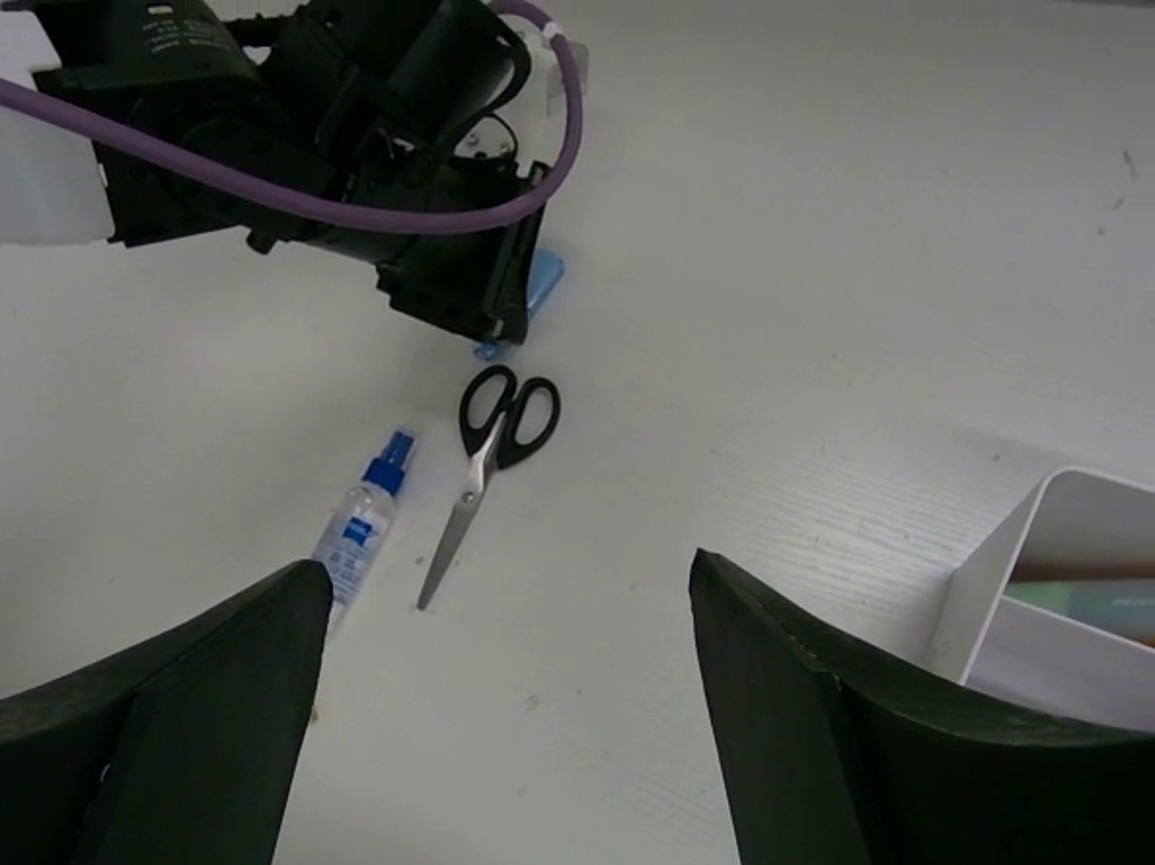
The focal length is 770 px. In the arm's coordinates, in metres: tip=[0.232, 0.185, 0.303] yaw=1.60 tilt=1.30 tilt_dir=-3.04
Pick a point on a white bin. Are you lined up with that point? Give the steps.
White bin: pixel (1048, 585)
Spot straight below the gripper: (658, 726)
Error right in the picture: about 0.172 m
Error up in the picture: about 0.043 m
Picture right, in the arm's axes = (cos(yaw), sin(yaw)) = (cos(1.60), sin(1.60)) = (-0.029, 1.000)
Picture up, in the arm's axes = (-sin(yaw), cos(yaw)) = (-1.000, -0.029)
Move = error right * picture right + error up * picture up = 0.172 * (-0.029, 1.000) + 0.043 * (-1.000, -0.029) = (-0.048, 0.171) m
Target = tip + move = (0.232, 0.185) + (-0.048, 0.171) = (0.184, 0.356) m
Length of the move = sqrt((-0.048)^2 + 0.171^2) = 0.178 m
Lined up (within 0.02 m)? 0.178 >= 0.02, so no
